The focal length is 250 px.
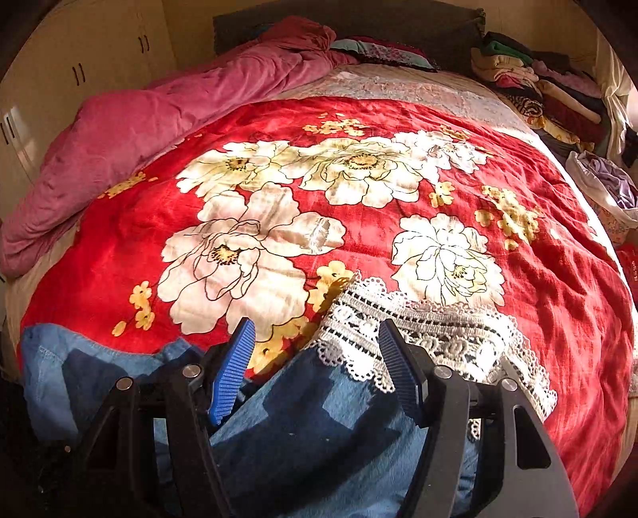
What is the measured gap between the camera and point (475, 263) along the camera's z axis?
0.183 metres

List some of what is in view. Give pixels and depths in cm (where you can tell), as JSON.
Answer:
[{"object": "lace hem", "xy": [423, 339]}, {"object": "red blanket", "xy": [359, 120], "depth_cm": 37.7}, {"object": "bed", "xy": [558, 287]}]

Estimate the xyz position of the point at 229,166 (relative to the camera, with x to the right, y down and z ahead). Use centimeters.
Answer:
(-10.9, -12.1, 27.8)

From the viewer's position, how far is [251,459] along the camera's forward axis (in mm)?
91

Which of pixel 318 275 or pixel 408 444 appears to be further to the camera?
pixel 318 275

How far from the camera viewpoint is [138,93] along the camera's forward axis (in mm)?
313

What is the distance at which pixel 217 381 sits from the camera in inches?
2.85

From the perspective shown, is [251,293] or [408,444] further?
[251,293]

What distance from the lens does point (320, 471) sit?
0.288 feet

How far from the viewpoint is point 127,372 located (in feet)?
0.433

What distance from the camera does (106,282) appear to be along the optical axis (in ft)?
0.668

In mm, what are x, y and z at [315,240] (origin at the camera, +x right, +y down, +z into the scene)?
(-1, -19, 203)

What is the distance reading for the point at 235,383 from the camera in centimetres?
8.7

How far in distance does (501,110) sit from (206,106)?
92.4 cm

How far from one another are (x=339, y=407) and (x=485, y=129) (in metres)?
0.543

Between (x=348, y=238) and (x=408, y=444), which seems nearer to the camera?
(x=408, y=444)

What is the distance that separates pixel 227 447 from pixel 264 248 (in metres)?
0.154
